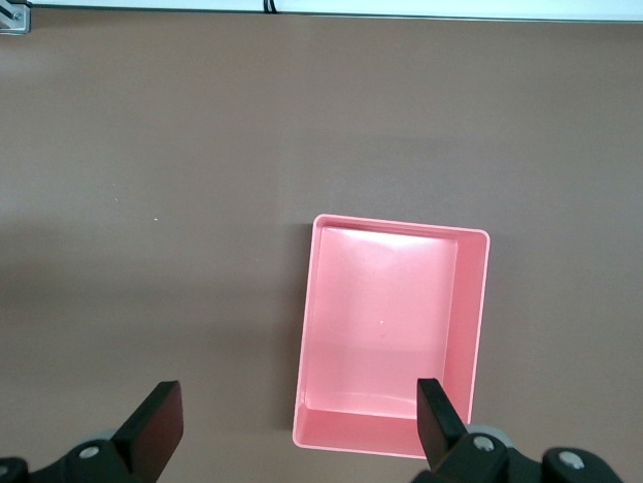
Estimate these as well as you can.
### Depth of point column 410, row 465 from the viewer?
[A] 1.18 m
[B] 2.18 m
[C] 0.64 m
C

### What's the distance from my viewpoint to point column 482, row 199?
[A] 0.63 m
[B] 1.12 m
A

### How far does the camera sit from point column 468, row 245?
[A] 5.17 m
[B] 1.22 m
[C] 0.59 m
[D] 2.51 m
C

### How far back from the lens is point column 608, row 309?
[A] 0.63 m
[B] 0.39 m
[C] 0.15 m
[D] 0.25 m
A

